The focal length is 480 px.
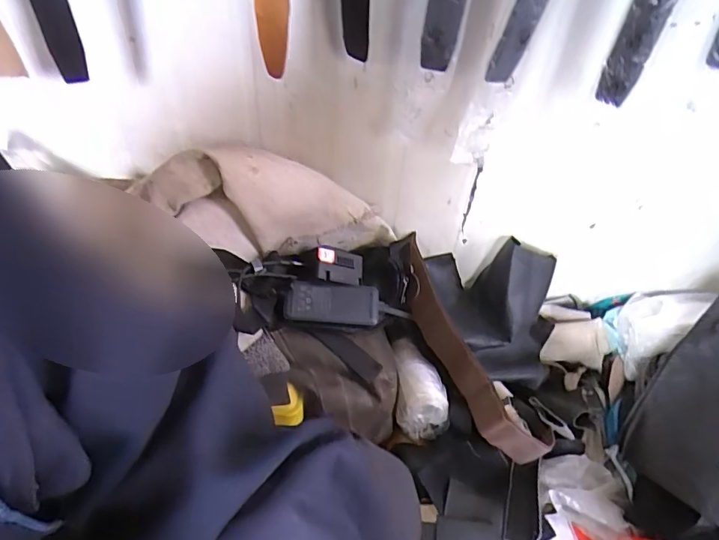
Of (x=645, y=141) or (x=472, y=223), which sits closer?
(x=645, y=141)

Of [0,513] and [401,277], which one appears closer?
[0,513]

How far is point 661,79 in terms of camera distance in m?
0.46

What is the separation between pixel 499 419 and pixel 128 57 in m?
0.64

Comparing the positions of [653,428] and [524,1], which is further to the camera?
[653,428]

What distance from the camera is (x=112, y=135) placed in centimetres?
66.2

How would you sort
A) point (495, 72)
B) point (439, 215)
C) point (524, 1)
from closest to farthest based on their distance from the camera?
point (524, 1) → point (495, 72) → point (439, 215)

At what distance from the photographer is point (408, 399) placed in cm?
72.1

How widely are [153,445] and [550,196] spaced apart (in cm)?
58.1

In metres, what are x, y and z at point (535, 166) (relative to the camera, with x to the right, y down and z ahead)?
(0.224, -0.132, 0.618)

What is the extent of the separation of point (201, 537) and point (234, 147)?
506mm

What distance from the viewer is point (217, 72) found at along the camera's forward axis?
0.57 meters

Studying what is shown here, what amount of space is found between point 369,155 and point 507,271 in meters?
0.26

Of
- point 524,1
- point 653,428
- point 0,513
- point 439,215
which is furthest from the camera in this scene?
point 439,215

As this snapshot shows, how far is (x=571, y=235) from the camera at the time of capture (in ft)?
2.34

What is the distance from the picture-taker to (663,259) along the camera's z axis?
71.3 cm

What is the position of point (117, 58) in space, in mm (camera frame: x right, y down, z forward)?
(-291, -254, 582)

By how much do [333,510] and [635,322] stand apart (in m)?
0.62

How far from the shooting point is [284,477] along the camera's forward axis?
0.857 feet

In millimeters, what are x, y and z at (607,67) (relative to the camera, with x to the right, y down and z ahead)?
(238, -194, 465)

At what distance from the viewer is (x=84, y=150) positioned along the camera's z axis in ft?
2.20

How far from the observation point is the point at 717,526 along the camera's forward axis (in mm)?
530

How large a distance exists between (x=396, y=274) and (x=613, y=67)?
1.241ft
